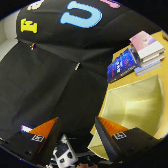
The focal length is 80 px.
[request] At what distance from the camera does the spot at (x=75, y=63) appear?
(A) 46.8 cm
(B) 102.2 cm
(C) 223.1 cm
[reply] B
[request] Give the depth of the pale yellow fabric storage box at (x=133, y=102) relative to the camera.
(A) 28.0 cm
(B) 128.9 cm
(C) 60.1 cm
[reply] A
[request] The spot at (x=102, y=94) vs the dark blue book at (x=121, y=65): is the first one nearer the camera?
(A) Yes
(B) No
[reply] B
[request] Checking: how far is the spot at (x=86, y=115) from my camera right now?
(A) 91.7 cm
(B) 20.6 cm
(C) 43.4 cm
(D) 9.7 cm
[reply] A
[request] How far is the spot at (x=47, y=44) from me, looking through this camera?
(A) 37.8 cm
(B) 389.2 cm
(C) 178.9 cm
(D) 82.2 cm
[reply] D
